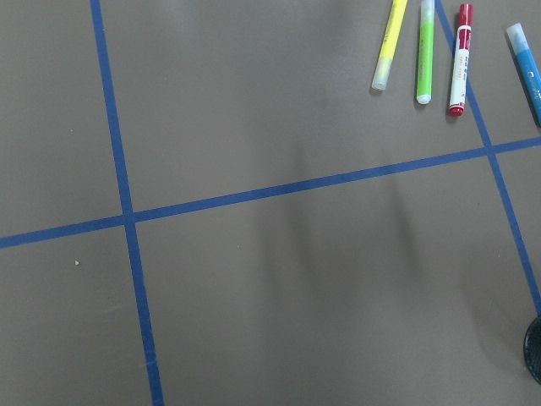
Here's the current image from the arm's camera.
Work out how far the point at (x=14, y=165) is from the camera's viewpoint. -> about 38.3 cm
Please report the distance between the lens and the point at (x=437, y=304). -> about 40.4 cm
Give me the range from the camera to the point at (x=172, y=54). -> about 42.5 cm
